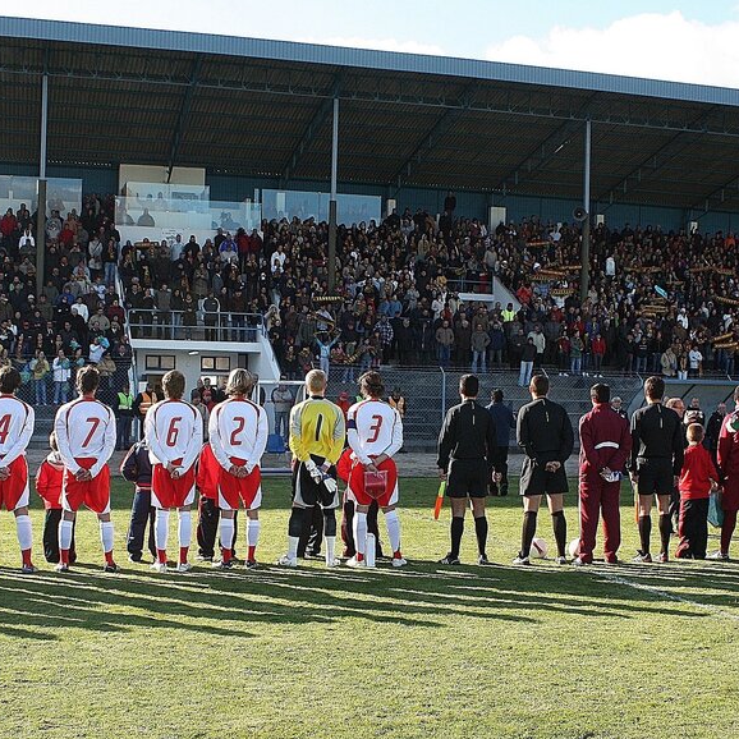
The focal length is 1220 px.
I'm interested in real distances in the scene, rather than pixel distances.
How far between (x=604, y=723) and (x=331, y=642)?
2335 mm

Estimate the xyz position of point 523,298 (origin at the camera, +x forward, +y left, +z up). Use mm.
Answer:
(34870, -4411, 2032)

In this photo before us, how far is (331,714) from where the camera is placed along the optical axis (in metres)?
6.56

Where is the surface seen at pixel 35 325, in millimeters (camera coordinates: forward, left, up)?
(27883, 7640, 1008)

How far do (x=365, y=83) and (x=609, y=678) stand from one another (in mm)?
28259

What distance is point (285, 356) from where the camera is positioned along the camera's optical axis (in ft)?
95.5

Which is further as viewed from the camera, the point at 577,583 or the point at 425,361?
the point at 425,361

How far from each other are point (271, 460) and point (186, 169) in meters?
17.5

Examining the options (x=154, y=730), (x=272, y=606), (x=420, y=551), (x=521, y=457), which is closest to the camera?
(x=154, y=730)

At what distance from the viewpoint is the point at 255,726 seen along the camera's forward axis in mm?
6329

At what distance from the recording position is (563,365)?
31386 mm

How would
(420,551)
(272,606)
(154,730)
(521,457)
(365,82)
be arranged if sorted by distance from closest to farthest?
(154,730), (272,606), (420,551), (521,457), (365,82)

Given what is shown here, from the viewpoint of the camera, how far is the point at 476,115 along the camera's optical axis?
36.0 meters

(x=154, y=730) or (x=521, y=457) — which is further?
(x=521, y=457)

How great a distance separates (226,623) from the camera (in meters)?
8.89

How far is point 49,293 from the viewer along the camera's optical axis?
29376 millimetres

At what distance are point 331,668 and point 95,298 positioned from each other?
2296cm

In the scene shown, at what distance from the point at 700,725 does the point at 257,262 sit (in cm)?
2761

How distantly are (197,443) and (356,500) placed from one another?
161 centimetres

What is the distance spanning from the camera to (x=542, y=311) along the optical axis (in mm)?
32842

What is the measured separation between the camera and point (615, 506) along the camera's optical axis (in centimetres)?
1193

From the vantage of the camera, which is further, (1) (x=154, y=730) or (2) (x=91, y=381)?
(2) (x=91, y=381)

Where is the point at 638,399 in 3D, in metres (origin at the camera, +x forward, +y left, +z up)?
(27.98, -6.18, -0.69)
